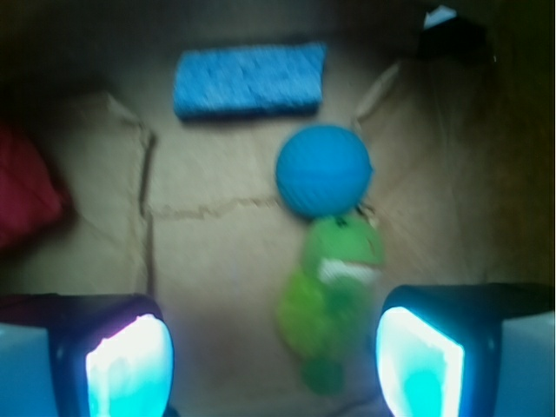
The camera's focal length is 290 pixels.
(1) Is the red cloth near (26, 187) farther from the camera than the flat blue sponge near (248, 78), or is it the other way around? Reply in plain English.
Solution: Of the red cloth near (26, 187) and the flat blue sponge near (248, 78), the more remote from the camera is the flat blue sponge.
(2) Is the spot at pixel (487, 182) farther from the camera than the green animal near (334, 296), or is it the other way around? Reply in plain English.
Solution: Of the spot at pixel (487, 182) and the green animal near (334, 296), the more remote from the camera is the spot at pixel (487, 182).
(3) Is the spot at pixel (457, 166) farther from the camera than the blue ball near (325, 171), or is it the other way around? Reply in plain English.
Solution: Of the spot at pixel (457, 166) and the blue ball near (325, 171), the more remote from the camera is the spot at pixel (457, 166).
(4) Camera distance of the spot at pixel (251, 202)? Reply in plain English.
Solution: The distance between the camera and the spot at pixel (251, 202) comes out to 5.5 in.
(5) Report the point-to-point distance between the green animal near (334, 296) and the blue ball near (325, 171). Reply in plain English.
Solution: The blue ball near (325, 171) lies at a distance from the green animal near (334, 296) of about 1.8 in.
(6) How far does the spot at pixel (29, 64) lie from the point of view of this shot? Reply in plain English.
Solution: The distance between the lens and the spot at pixel (29, 64) is 4.7 in.
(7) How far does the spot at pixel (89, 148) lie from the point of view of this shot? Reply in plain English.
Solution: From where the picture was taken, the spot at pixel (89, 148) is about 5.1 in away.
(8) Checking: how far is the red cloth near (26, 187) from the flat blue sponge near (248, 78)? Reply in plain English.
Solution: As the crow flies, the red cloth near (26, 187) to the flat blue sponge near (248, 78) is 3.8 in.
